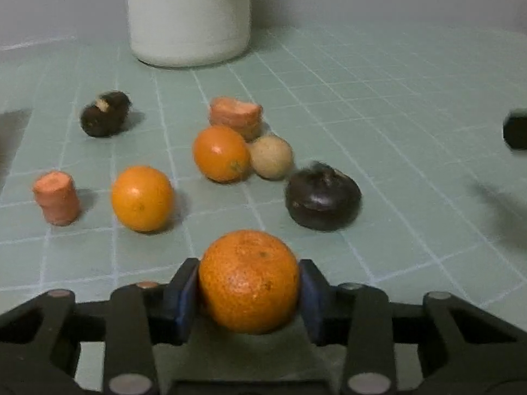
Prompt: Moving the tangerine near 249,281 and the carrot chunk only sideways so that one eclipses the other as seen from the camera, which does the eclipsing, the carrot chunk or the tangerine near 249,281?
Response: The tangerine.

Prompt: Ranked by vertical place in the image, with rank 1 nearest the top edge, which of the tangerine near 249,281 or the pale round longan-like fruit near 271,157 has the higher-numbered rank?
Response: The tangerine.

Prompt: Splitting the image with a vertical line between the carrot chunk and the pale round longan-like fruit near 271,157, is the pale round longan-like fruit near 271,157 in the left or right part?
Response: Right.

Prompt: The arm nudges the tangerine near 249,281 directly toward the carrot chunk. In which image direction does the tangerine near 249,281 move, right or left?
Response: Left.

